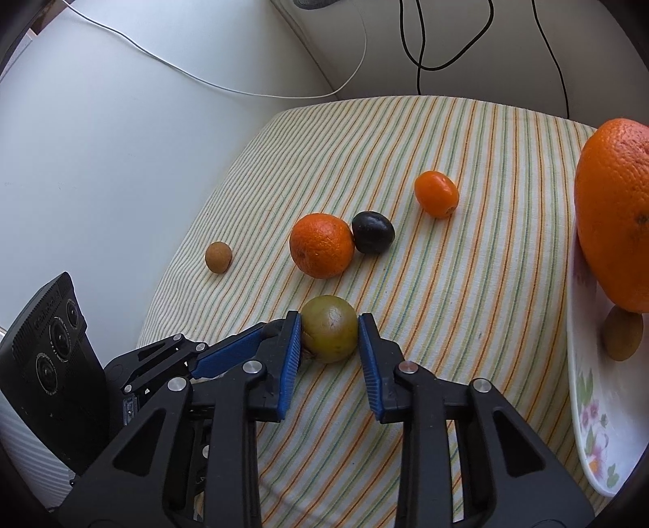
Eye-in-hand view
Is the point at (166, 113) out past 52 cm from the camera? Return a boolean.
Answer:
false
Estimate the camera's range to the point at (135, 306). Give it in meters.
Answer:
0.254 m
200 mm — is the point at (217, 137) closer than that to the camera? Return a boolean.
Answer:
false
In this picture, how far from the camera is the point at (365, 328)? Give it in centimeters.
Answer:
10.6 cm
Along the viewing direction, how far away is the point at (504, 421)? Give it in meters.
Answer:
0.047 m
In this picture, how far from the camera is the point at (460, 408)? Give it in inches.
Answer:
2.4 in
